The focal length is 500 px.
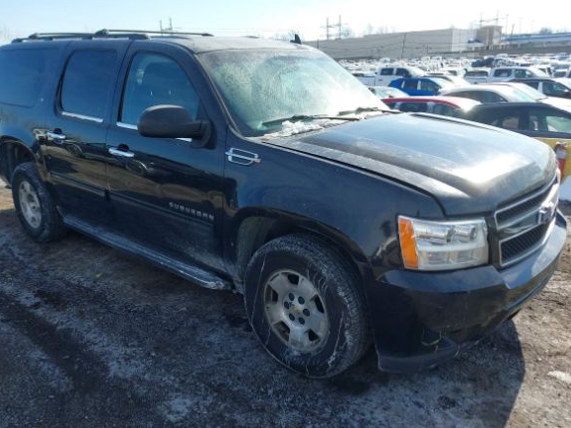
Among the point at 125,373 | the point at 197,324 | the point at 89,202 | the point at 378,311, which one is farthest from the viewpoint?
the point at 89,202

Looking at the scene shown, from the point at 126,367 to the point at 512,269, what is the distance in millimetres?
2355

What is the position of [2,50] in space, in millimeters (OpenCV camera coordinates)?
(-3084, -1778, 5438)

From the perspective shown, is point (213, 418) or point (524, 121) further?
point (524, 121)

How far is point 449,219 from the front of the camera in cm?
241

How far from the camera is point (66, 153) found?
438 cm

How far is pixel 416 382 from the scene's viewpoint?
3.00 meters

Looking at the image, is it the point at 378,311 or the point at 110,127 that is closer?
the point at 378,311

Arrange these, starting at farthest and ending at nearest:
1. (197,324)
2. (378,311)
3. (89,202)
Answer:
(89,202) > (197,324) > (378,311)

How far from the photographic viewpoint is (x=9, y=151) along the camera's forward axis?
5421mm

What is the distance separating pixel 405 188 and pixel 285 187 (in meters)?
0.68

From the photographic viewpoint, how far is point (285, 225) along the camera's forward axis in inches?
119

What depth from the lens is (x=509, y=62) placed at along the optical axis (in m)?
41.8

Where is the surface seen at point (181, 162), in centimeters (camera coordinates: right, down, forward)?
(-70, -35, 337)

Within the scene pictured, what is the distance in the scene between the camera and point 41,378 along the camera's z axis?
305cm

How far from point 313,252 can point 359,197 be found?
0.43 m

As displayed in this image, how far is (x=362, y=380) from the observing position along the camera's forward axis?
9.91 ft

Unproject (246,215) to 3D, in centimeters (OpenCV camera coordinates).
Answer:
(-24, 1, 307)

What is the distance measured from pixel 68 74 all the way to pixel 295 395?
3.46 metres

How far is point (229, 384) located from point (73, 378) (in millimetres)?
966

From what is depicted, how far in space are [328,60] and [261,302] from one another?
229 cm

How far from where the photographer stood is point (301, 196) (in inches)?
108

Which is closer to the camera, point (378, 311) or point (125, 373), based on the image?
point (378, 311)
